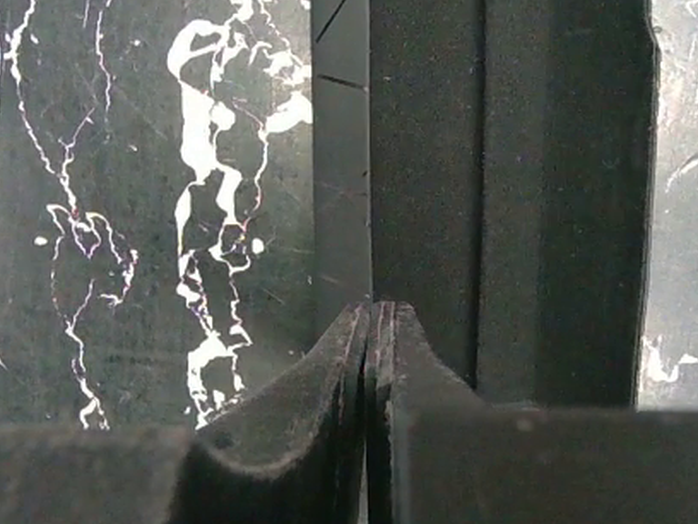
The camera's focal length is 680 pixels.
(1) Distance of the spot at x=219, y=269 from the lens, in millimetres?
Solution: 228 mm
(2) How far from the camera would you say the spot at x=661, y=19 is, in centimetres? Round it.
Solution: 21 cm
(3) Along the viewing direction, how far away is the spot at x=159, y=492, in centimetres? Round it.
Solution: 4 cm
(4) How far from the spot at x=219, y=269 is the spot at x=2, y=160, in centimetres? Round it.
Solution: 8 cm
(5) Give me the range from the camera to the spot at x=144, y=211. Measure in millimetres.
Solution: 227 mm
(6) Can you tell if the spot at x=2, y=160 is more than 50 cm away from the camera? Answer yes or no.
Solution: No
